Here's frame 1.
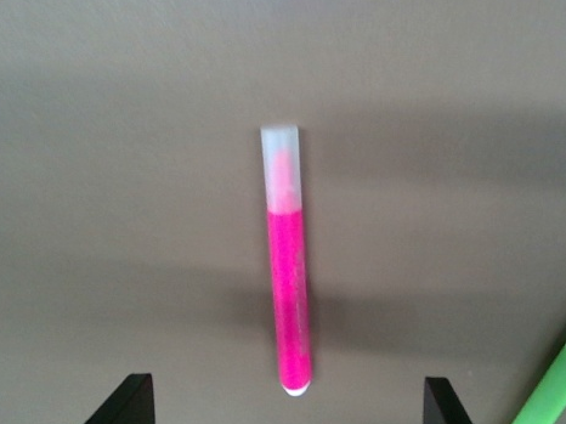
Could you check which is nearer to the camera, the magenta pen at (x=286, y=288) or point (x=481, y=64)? Looking at the magenta pen at (x=286, y=288) and point (x=481, y=64), the camera sits closer to point (x=481, y=64).
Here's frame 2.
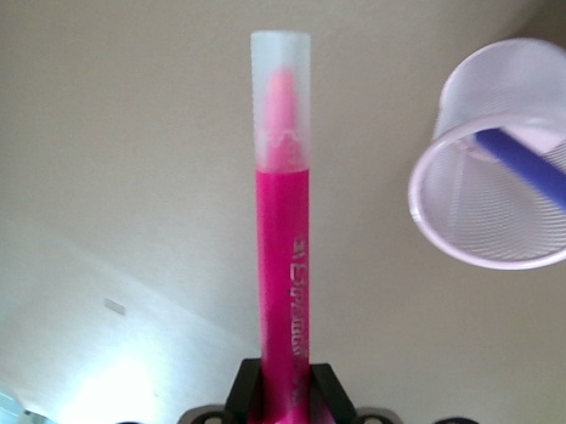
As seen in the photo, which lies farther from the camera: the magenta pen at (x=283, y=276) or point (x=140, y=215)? Of the magenta pen at (x=283, y=276) and point (x=140, y=215), the one sitting further away is point (x=140, y=215).
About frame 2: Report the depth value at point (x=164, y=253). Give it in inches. Point (x=164, y=253) is at a depth of 20.5in.
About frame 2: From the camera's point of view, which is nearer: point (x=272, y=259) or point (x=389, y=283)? Depth-wise, of point (x=272, y=259) and point (x=389, y=283), the nearer is point (x=272, y=259).
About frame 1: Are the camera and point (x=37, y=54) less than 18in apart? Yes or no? Yes.
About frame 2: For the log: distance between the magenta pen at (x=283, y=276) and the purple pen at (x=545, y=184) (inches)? The distance separating the magenta pen at (x=283, y=276) and the purple pen at (x=545, y=184) is roughly 5.5in.
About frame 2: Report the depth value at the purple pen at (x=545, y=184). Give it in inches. The range from the camera to the purple pen at (x=545, y=184) is 7.9in.
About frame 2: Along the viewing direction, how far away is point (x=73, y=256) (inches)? The depth at point (x=73, y=256) is 23.6in.
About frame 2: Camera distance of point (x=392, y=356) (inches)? In camera coordinates, point (x=392, y=356) has a depth of 19.6in.
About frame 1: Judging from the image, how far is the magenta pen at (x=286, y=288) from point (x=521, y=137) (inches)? The segment joining the magenta pen at (x=286, y=288) and point (x=521, y=137) has a length of 4.8in.
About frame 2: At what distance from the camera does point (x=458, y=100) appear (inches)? The z-distance from the camera to point (x=458, y=100) is 8.9in.
